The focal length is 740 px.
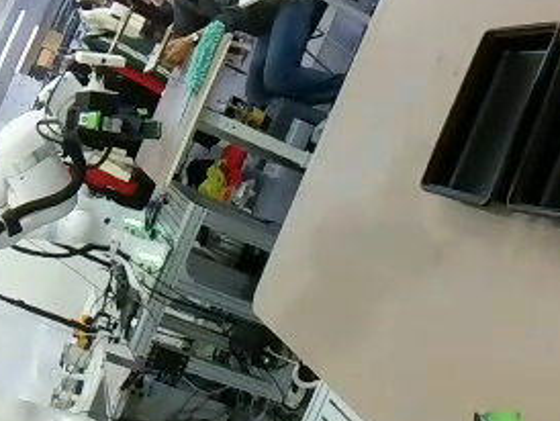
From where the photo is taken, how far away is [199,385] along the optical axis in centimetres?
308.7

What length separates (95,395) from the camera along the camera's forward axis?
261.8 cm

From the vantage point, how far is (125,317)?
2.85m

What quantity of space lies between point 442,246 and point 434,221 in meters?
0.04

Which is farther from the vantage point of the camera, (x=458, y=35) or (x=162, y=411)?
(x=162, y=411)

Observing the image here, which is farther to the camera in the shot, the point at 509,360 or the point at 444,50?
the point at 444,50

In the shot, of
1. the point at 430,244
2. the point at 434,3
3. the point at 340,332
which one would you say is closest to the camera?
the point at 430,244

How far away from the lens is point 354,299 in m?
0.88

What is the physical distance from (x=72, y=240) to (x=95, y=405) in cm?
61.1

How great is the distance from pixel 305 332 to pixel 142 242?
1.93 meters

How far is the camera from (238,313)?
9.220 feet

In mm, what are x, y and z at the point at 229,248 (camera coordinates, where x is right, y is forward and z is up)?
(-207, 3059, -156)

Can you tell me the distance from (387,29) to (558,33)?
1.657 feet

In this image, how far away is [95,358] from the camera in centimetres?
272.6

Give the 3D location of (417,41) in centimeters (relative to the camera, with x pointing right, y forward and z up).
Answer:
(19.1, 100.2, 23.6)

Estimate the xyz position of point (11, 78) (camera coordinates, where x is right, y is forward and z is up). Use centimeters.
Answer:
(-298.8, 781.1, 148.4)

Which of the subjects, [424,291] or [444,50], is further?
[444,50]

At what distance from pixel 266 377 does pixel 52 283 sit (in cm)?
108.9

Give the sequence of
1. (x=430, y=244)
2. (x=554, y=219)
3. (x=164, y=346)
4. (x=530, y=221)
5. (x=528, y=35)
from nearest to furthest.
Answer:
(x=554, y=219) < (x=530, y=221) < (x=528, y=35) < (x=430, y=244) < (x=164, y=346)

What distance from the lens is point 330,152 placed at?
1.14m

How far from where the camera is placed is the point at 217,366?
281.1 centimetres

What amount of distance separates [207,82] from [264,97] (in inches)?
36.48

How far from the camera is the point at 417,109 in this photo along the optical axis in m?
0.93
